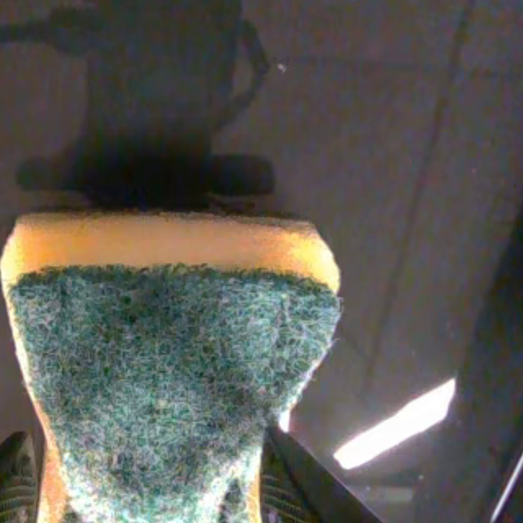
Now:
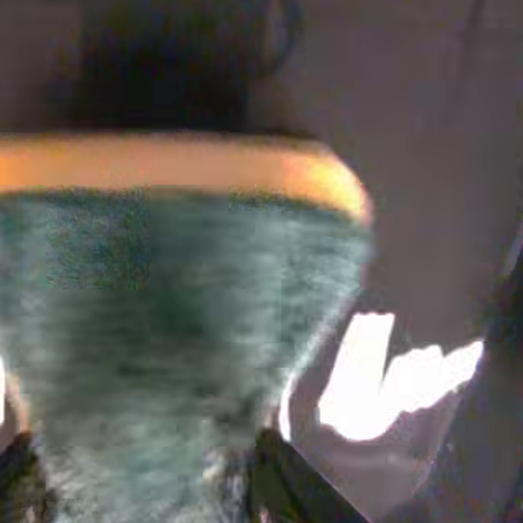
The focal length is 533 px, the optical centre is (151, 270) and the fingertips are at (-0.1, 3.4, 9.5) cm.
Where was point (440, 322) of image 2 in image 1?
[414, 364]
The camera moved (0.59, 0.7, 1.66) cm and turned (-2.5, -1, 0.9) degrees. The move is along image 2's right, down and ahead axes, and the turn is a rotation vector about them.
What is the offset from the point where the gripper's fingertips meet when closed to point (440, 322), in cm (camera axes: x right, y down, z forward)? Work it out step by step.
Match in image 1: (414, 364)
Lens distortion: small
Corrected for the turn = (414, 364) rotated by (2.5, 1, -0.9) degrees = (425, 337)
Shift in x = 425 - 440 = -15 px
Pixels from centre = 425 - 151 = 274 px
Depth = (focal length * move right - pixels from centre * move ahead) / shift = (533 * 0.59 - 274 * 1.66) / (-15) = (314.47 - 454.84) / (-15) = -140.37 / (-15) = 9.4 cm
Right of the camera = (x - centre x) * depth / focal length = (440 - 151) * 9.4 / 533 = 5.1 cm
Down from the camera = (y - centre y) * depth / focal length = (322 - 270) * 9.4 / 533 = 0.9 cm
From the fingertips = (right, down, depth) - fingertips = (5.1, 0.9, 9.4) - (-0.1, 3.4, 9.5) = (5.2, -2.5, -0.1) cm
Is that point where the fingertips would close? no
